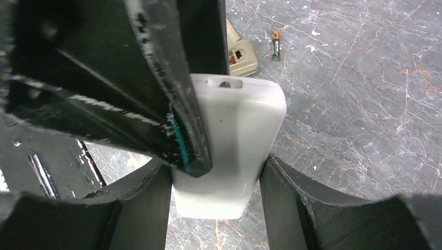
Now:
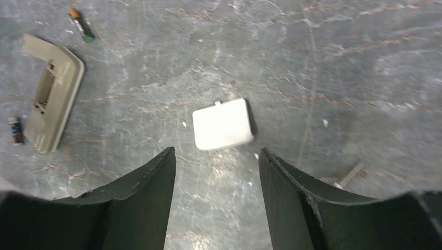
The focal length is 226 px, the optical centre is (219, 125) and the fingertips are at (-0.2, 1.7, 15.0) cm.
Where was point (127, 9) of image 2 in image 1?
[320, 68]
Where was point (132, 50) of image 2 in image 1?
[306, 93]
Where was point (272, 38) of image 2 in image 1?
[411, 164]
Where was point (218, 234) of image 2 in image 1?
out of view
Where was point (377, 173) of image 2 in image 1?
out of view
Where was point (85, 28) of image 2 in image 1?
[278, 50]
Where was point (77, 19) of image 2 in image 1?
[277, 40]
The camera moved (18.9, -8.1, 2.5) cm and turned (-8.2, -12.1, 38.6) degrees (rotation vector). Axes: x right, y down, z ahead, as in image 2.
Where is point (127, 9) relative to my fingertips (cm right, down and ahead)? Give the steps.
Same point in image 1: (320, 68)
Lens distortion: small
Corrected for the turn = (320, 68) rotated by (8.2, 12.1, -38.6) degrees = (307, -52)
Disparity in x = 307 - 127 = 180 px
Pixels from centre = 307 - 219 = 88 px
Depth = (focal length * move right - pixels from centre * move ahead) / disparity = (226 * 18.9 - 88 * 2.5) / 180 = (4271.4 - 220) / 180 = 4051.4 / 180 = 22.5 cm
Right of the camera ~ -9.2 cm
Down from the camera ~ -11.7 cm
From the fingertips = (right, down, depth) - fingertips = (-9.2, -11.7, 22.5) - (-0.2, 1.7, 15.0) = (-9.0, -13.4, 7.5) cm
If I closed now, would that point be between the fingertips? no
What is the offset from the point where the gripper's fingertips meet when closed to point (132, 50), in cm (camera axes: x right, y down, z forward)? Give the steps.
Same point in image 1: (306, 93)
Lens distortion: small
Corrected for the turn = (306, 93) rotated by (8.2, 12.1, -38.6) degrees = (310, -16)
Disparity in x = 310 - 132 = 178 px
Pixels from centre = 310 - 219 = 91 px
Depth = (focal length * move right - pixels from centre * move ahead) / disparity = (226 * 18.9 - 91 * 2.5) / 178 = (4271.4 - 227.5) / 178 = 4043.9 / 178 = 22.7 cm
Right of the camera = (x - centre x) * depth / focal length = (132 - 219) * 22.7 / 226 = -8.7 cm
Down from the camera = (y - centre y) * depth / focal length = (50 - 125) * 22.7 / 226 = -7.5 cm
From the fingertips = (right, down, depth) - fingertips = (-8.7, -7.5, 22.7) - (-0.2, 1.7, 15.0) = (-8.5, -9.2, 7.7) cm
If I closed now, would that point be between the fingertips? no
